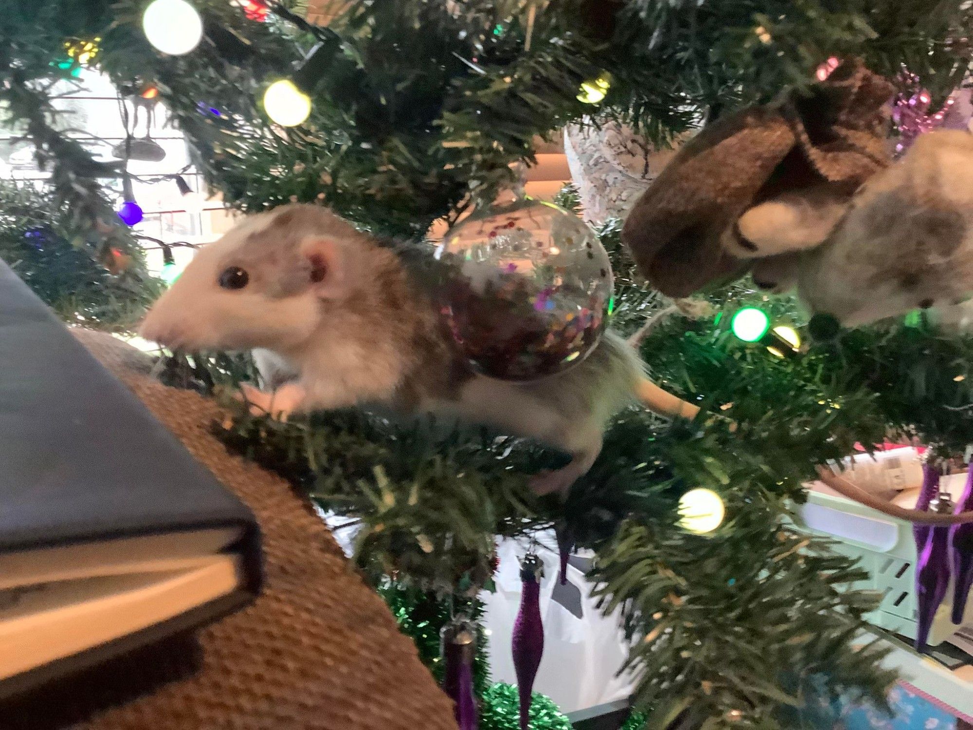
Prompt: Let's figure out how wide the purple icicle ornament at (x=933, y=571) is. I need it in inches.
Response: 0.5 in

Prompt: Roughly how far is the rat at (x=376, y=337) from the purple icicle ornament at (x=933, y=571) in the actual scene?
[A] 4.8 in [B] 9.6 in
Response: [B] 9.6 in

Prompt: Which object, the purple icicle ornament at (x=933, y=571) or the rat at (x=376, y=337), has more distance to the camera?
[A] the purple icicle ornament [B] the rat
Response: [A] the purple icicle ornament

